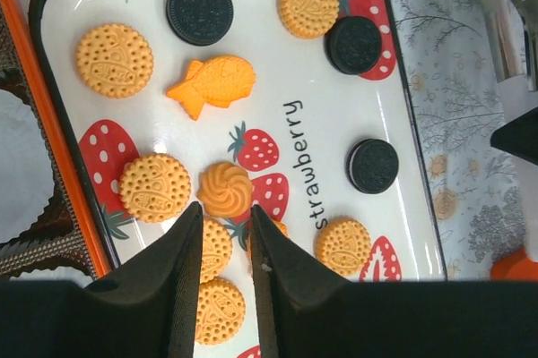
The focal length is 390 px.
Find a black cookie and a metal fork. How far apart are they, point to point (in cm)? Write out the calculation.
Black cookie: pixel (198, 5), depth: about 26.5 cm
Metal fork: pixel (528, 4), depth: about 27.2 cm
Offset in the image plane: about 23.5 cm
Depth offset = 27.2 - 26.5 = 0.7 cm
Distance = sqrt(offset in the image plane^2 + depth offset^2) = sqrt(23.5^2 + 0.7^2) = 23.5 cm
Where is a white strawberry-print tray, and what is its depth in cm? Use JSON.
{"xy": [288, 131], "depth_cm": 30.2}
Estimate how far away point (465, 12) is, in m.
0.356
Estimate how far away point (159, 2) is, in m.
0.264
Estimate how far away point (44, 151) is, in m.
0.242
